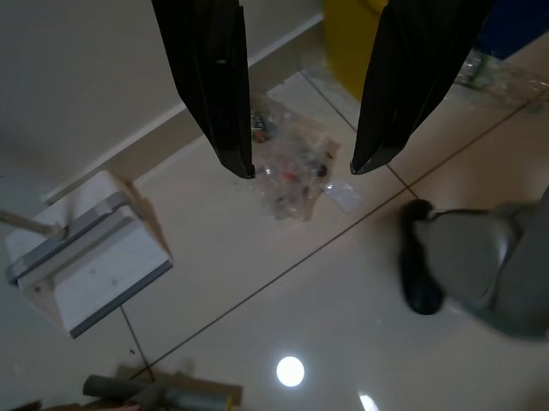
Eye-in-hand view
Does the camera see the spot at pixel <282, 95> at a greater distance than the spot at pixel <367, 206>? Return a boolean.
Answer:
true
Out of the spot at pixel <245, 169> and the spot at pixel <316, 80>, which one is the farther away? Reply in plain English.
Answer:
The spot at pixel <316, 80> sits farther back.
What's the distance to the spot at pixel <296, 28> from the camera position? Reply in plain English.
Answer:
About 0.684 meters from the camera.
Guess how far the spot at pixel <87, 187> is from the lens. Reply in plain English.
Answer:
Maybe 0.657 meters.
